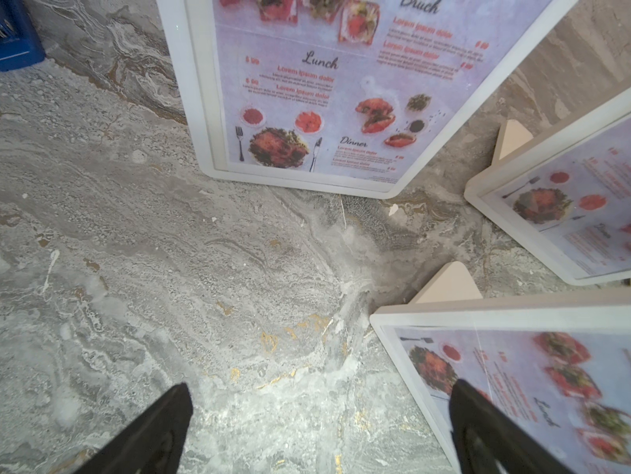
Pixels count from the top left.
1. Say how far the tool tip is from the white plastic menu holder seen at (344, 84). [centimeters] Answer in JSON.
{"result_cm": 13.5}
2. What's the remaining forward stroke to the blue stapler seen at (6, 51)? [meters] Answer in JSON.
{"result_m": 0.151}
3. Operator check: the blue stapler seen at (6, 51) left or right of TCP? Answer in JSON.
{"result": "left"}
